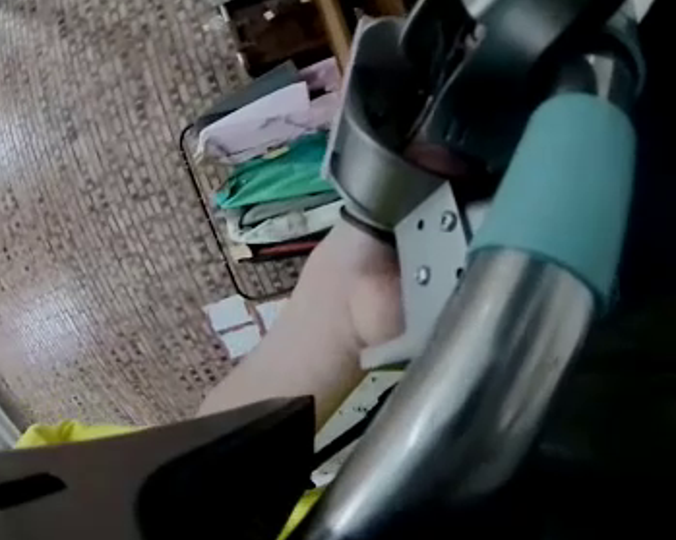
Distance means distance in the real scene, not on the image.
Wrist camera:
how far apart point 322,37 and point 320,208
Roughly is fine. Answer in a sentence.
The Euclidean distance from point 322,37 to point 320,208 measures 81 cm.
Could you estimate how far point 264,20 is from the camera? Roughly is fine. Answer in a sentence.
Point 264,20 sits 103 cm from the camera.
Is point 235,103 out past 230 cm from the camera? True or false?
False
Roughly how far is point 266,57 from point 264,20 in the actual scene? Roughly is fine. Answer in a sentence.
The direct distance between point 266,57 and point 264,20 works out to 17 cm.
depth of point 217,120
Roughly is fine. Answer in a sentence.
Seen from the camera, point 217,120 lies at a depth of 119 cm.
